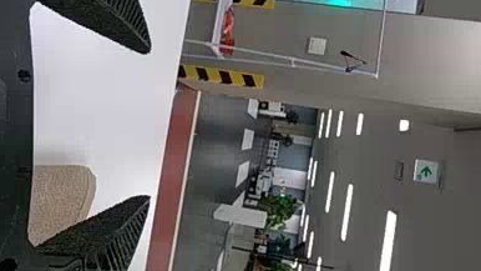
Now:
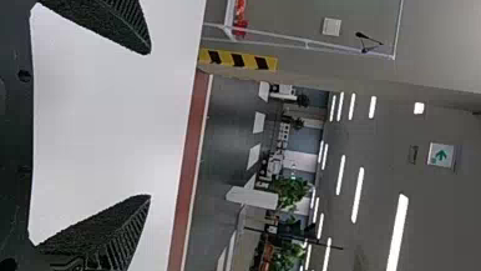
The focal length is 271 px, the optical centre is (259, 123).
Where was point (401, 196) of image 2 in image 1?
[390, 213]
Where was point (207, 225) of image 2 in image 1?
[193, 245]
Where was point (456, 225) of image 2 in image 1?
[443, 242]
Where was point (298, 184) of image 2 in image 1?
[287, 201]
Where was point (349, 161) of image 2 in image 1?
[338, 178]
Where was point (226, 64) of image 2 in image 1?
[213, 81]
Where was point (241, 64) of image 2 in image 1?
[228, 81]
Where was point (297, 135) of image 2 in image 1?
[286, 152]
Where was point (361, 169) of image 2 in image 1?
[350, 185]
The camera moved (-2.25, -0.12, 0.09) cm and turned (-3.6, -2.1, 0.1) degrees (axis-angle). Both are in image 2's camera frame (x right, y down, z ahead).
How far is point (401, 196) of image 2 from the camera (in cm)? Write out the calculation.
Match in image 1: (390, 213)
Lens distortion: small
Corrected for the turn = (390, 213) rotated by (3.6, 2.1, -0.1) degrees = (400, 196)
Disparity in x = 400 - 401 = -1 px, too small to triangulate
Depth ≈ 375.8 cm
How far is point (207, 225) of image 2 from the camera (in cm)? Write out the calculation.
Match in image 1: (193, 245)
Lens distortion: small
Corrected for the turn = (193, 245) rotated by (3.6, 2.1, -0.1) degrees = (205, 224)
Disparity in x = 205 - 207 = -2 px, too small to triangulate
Depth ≈ 395.5 cm
